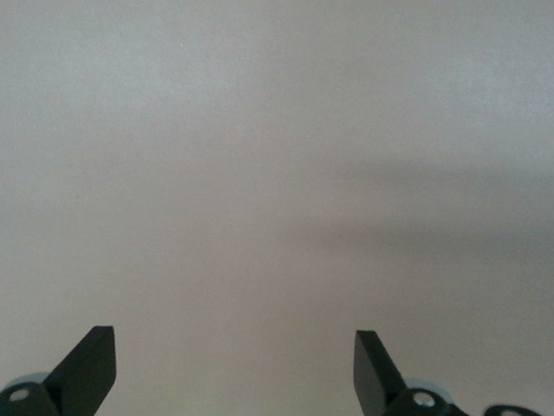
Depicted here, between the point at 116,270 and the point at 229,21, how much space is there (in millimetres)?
404

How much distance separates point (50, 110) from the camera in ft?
1.87

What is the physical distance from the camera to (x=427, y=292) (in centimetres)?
63.1

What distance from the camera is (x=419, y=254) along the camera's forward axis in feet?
2.03

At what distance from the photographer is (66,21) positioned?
1.786ft

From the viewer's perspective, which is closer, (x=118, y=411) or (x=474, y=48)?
(x=474, y=48)

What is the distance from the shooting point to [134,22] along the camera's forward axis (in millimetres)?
545

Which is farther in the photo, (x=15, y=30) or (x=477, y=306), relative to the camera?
(x=477, y=306)

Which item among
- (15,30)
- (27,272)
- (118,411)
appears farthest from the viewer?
(118,411)

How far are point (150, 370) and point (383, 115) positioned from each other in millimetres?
539

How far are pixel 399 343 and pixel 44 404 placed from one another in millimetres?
627

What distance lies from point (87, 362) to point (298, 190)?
0.48 metres

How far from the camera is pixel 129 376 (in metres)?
0.67

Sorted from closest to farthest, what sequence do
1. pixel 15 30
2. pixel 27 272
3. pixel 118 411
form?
pixel 15 30 < pixel 27 272 < pixel 118 411

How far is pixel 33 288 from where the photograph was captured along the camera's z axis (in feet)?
2.07

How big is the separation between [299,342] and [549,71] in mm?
529

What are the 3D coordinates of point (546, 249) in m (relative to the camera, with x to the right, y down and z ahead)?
(0.397, 0.060, 0.615)

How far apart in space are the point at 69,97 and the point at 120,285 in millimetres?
292

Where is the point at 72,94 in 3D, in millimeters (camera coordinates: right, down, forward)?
(-294, -163, 566)

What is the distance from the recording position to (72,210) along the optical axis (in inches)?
23.78

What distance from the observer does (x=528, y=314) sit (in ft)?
2.09

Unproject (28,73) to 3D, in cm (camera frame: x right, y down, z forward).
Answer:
(-35.4, -19.2, 56.0)

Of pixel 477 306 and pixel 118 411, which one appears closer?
pixel 477 306
